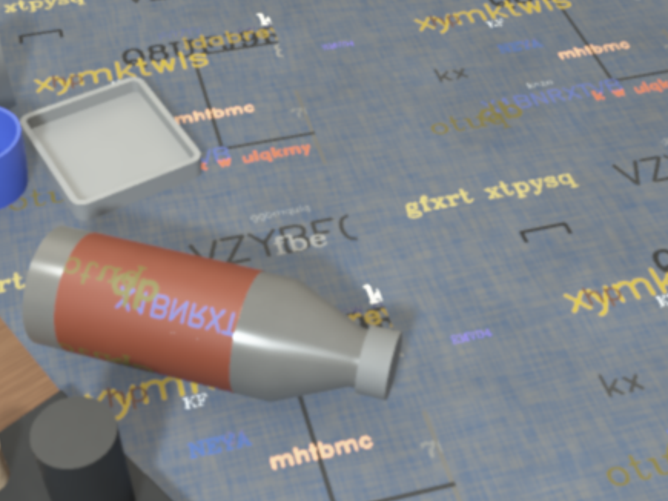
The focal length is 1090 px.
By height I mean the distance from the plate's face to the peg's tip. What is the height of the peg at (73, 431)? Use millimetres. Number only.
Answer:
55
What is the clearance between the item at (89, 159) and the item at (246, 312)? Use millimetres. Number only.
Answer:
45
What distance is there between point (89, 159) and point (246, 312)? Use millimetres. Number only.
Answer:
184
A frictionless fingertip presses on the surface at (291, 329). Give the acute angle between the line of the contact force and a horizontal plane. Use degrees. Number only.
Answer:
55
